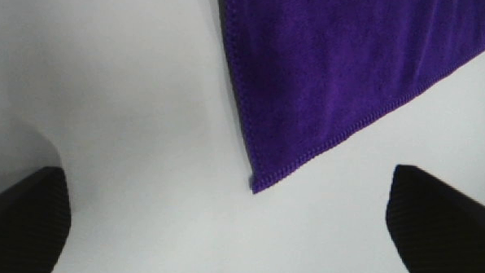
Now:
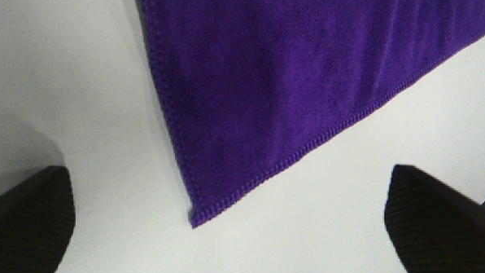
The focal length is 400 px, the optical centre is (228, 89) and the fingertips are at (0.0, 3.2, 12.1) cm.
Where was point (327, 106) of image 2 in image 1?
[372, 90]
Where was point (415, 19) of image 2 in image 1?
[454, 12]
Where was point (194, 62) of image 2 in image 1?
[261, 40]
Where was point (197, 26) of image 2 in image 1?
[265, 7]
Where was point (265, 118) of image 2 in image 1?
[319, 96]
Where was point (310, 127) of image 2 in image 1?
[357, 109]
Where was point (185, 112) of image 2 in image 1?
[252, 85]
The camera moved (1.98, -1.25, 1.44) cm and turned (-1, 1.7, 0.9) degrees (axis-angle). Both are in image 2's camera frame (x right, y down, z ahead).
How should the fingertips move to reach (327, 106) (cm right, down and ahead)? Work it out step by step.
Same point in image 1: (372, 90)
Lens distortion: small
Corrected for the turn = (372, 90) rotated by (1, -1.7, -0.9) degrees = (359, 81)
Shift in x = 359 - 327 = 32 px
Pixels from centre = 359 - 228 = 131 px
Depth = (focal length * move right - pixels from centre * move ahead) / shift = (400 * 1.98 - 131 * 1.44) / 32 = (792 - 188.64) / 32 = 603.36 / 32 = 18.9 cm
Right of the camera = (x - centre x) * depth / focal length = (327 - 228) * 18.9 / 400 = 4.7 cm
Down from the camera = (y - centre y) * depth / focal length = (106 - 89) * 18.9 / 400 = 0.8 cm
From the fingertips = (right, down, depth) - fingertips = (4.7, 0.8, 18.9) - (0.0, 3.2, 12.1) = (4.7, -2.4, 6.8) cm
Between the fingers? no
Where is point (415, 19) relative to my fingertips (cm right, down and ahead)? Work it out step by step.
Same point in image 1: (454, 12)
Lens distortion: small
Corrected for the turn = (454, 12) rotated by (1, -1.7, -0.9) degrees = (438, 3)
Shift in x = 438 - 415 = 23 px
Pixels from centre = 438 - 228 = 210 px
Depth = (focal length * move right - pixels from centre * move ahead) / shift = (400 * 1.98 - 210 * 1.44) / 23 = (792 - 302.4) / 23 = 489.6 / 23 = 21.3 cm
Right of the camera ~ 9.8 cm
Down from the camera ~ -3.7 cm
From the fingertips = (right, down, depth) - fingertips = (9.8, -3.7, 21.3) - (0.0, 3.2, 12.1) = (9.8, -6.9, 9.2) cm
Between the fingers? no
